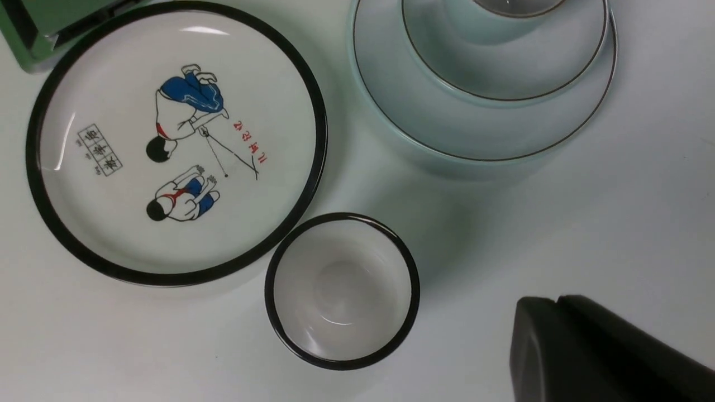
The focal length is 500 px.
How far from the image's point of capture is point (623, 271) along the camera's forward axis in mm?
331

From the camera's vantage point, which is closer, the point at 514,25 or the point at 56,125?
the point at 514,25

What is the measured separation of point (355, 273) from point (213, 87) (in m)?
0.158

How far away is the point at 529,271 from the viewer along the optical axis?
1.079ft

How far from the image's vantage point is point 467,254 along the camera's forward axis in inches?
13.00

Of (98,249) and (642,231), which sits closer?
(98,249)

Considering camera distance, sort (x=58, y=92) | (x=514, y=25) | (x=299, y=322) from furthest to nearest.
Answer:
(x=58, y=92)
(x=514, y=25)
(x=299, y=322)

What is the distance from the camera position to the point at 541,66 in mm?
352

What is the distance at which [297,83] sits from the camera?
329mm

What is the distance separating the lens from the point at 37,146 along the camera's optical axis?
0.316 m

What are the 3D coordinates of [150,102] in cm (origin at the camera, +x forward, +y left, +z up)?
(33.8, 13.9, 7.0)

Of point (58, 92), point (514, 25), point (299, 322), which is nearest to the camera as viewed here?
point (299, 322)

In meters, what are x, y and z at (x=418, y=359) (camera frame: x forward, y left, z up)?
(0.316, -0.037, -0.095)

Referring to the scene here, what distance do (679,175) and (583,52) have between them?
0.349ft

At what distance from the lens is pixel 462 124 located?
0.339 m

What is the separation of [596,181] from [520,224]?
61 mm

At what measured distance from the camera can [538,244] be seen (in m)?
0.333

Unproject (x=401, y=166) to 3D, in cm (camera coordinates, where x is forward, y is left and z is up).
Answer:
(34.1, -2.9, 2.8)

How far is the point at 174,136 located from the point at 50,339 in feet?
0.485

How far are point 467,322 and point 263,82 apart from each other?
20.7 cm

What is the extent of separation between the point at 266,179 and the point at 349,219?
9.8 centimetres

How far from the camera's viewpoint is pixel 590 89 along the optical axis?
0.340m

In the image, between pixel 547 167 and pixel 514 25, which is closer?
pixel 514 25
